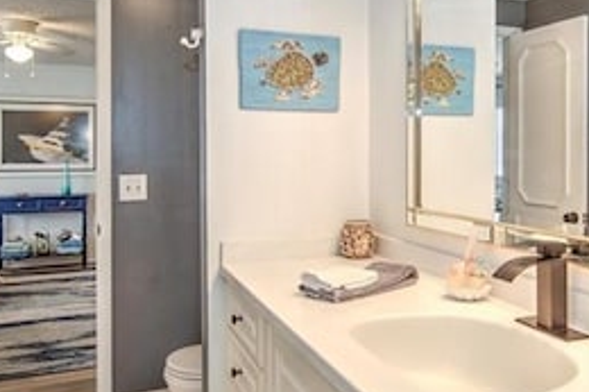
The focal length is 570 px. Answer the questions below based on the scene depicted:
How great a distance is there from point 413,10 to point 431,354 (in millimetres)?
1099

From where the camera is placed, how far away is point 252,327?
1.63m

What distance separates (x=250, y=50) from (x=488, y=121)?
865 mm

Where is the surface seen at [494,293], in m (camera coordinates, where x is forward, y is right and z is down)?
(1.48, 0.54, 0.25)

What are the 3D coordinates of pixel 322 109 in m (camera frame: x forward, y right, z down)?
(2.09, 0.12, -0.32)

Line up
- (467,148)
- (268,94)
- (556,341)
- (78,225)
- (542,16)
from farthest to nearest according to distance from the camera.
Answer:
1. (78,225)
2. (268,94)
3. (467,148)
4. (542,16)
5. (556,341)

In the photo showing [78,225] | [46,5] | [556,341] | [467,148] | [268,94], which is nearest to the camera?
[556,341]

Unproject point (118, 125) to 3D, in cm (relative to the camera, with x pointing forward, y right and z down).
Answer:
(284, -83, -35)

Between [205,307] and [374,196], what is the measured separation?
0.72m

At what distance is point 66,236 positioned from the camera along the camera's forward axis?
6663mm

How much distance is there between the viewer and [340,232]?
6.93ft

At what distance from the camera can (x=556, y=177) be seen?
51.8 inches

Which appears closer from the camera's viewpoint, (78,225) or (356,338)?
(356,338)

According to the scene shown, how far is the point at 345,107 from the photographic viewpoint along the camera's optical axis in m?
2.12

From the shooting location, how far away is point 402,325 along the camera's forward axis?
1366 mm

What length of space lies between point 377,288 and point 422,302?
0.45 ft

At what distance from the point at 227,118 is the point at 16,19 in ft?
10.4

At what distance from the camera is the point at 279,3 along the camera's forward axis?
2007mm

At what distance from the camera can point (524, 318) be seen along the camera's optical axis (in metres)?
1.27

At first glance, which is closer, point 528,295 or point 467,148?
point 528,295

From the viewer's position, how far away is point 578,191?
4.08 ft

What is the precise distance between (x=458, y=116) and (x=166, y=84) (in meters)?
1.68

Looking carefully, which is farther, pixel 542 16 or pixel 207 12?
pixel 207 12
